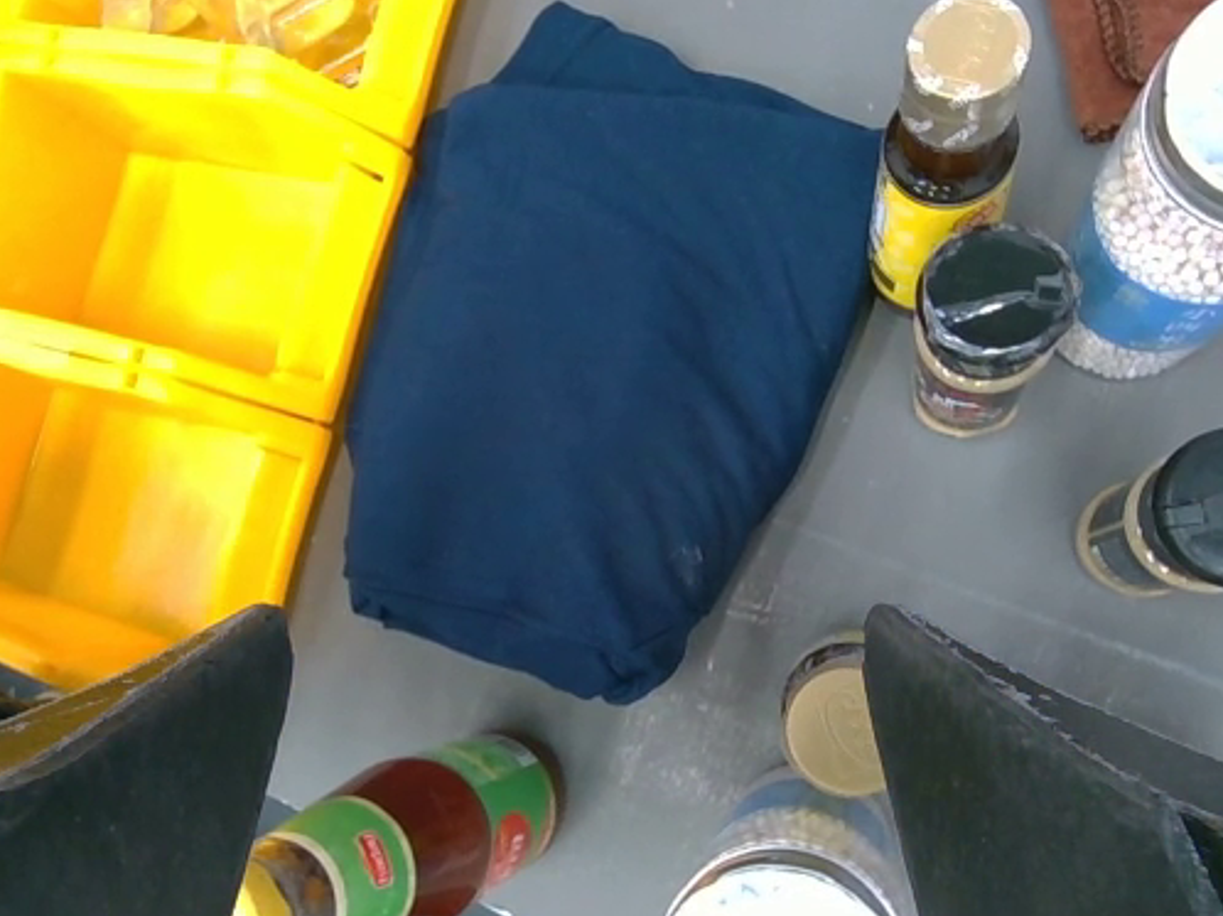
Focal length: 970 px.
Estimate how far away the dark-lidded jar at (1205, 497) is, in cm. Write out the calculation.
Actual size ≈ 4.0 cm
Endpoints: (1201, 435), (1212, 592)
Apparent size = √((1212 − 1201)² + (592 − 435)²) = 157 px
Distance = focal length × actual size / apparent size = 970 × 4.0 / 157 = 24.7 cm
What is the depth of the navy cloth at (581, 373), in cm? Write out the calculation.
Actual size ≈ 24.7 cm
Endpoints: (468, 652), (704, 74)
Apparent size = √((704 − 468)² + (652 − 74)²) = 624 px
Distance = focal length × actual size / apparent size = 970 × 24.7 / 624 = 38.4 cm
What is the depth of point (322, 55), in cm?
41.9
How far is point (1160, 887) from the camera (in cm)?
7.2
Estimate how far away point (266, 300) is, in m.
0.441
